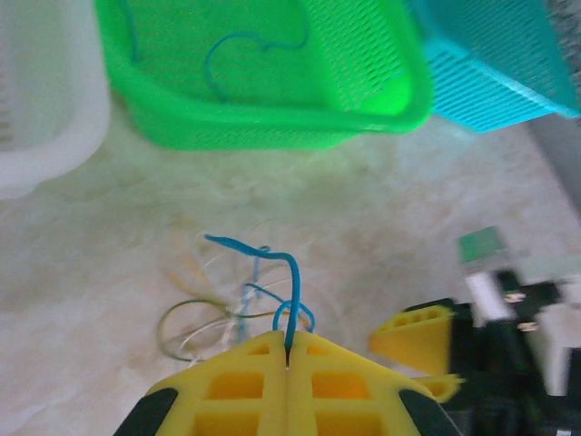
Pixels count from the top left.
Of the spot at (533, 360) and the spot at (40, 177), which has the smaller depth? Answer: the spot at (40, 177)
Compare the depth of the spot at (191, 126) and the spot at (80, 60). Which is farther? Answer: the spot at (191, 126)
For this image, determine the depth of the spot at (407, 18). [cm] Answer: ~31.3 centimetres
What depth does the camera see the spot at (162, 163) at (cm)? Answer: ~27.2 centimetres
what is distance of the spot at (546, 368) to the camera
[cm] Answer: ~19.1 centimetres
